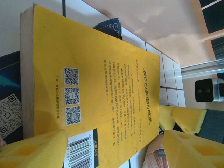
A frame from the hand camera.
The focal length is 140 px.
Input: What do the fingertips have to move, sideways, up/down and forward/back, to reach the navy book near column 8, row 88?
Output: left 7.0 centimeters, up 3.0 centimeters and forward 1.2 centimeters
